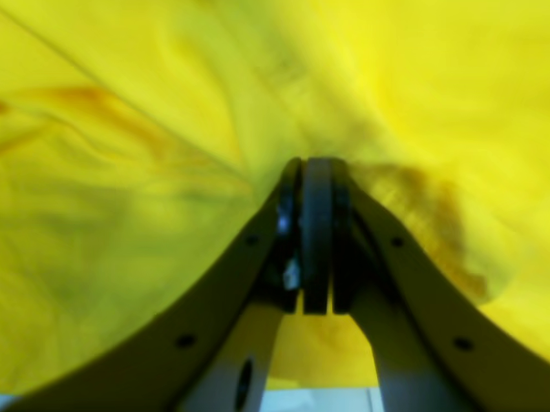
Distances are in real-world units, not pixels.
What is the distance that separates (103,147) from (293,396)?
12.9cm

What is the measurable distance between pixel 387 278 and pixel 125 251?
112 millimetres

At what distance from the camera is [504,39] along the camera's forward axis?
0.350 feet

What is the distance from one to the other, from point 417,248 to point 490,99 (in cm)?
7.1

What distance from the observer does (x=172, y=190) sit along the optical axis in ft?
0.45

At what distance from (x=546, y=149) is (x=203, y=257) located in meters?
0.13

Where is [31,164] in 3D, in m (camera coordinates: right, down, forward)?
(-0.091, -0.015, 0.148)

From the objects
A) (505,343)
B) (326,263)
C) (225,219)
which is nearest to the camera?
(505,343)

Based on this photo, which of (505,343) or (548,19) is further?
(548,19)

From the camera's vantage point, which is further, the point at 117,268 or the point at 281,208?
the point at 117,268

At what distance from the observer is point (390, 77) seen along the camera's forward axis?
0.375ft

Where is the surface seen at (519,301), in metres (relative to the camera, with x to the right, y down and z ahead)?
(0.094, 0.037, 0.123)

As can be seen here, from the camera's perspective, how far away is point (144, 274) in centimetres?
14.8

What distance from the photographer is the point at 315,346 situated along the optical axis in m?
0.15

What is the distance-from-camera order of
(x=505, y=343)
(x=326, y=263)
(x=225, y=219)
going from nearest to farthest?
(x=505, y=343) → (x=326, y=263) → (x=225, y=219)

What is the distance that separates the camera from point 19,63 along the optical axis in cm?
13.7

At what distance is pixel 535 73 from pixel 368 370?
12.8cm

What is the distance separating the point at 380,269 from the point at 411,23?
3.41 inches

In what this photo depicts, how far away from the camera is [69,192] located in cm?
14.7

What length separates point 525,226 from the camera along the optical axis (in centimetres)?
11.6

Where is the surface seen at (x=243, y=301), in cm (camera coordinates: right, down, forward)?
(-0.6, 1.8, 6.8)

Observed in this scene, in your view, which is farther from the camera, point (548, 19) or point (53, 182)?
point (53, 182)

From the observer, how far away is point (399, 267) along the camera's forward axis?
72 mm
